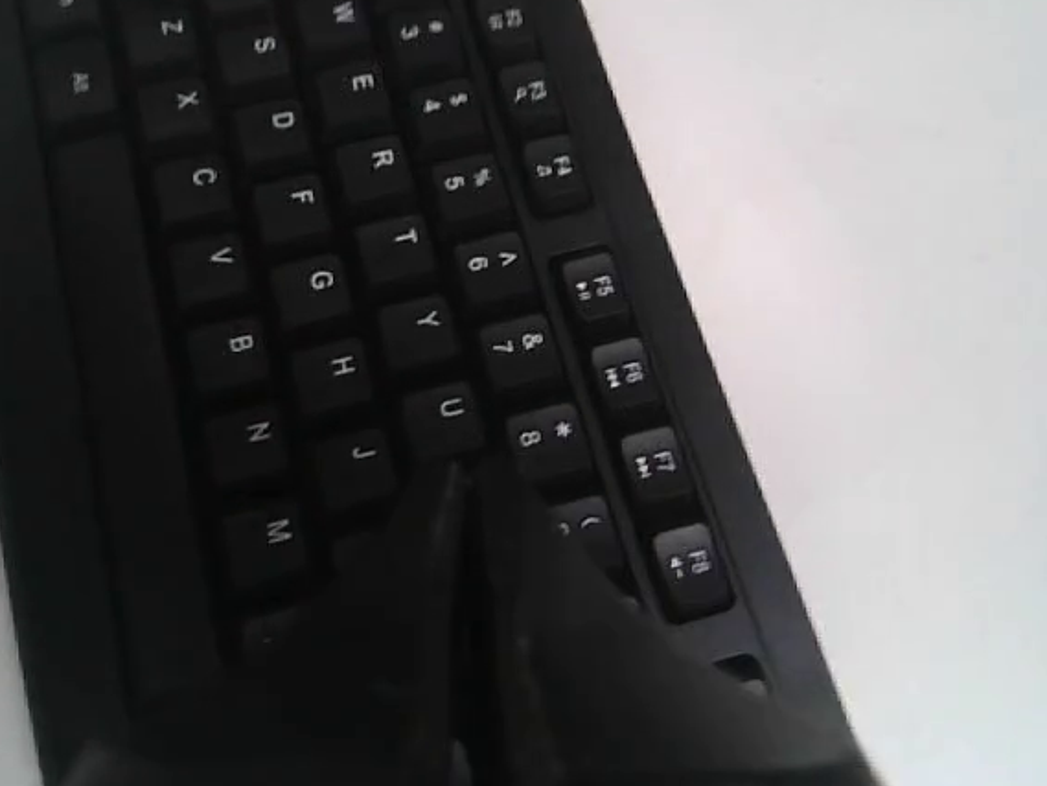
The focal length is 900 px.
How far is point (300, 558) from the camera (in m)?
0.168
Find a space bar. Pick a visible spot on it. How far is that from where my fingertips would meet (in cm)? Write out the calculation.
Where the fingertips would meet: pixel (468, 572), depth ≈ 12.0 cm
Space bar: pixel (133, 427), depth ≈ 17.6 cm
Forward = object depth − fingertip depth = 17.6 − 12.0 = 5.6 cm
Right of the fingertips ≈ -6.4 cm
Down from the fingertips ≈ -1.2 cm
Total distance = √(forward² + right² + down²) = √(5.6² + (-6.4)² + (-1.2)²) = 8.6 cm
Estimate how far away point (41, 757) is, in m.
0.165
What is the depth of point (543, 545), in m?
0.091
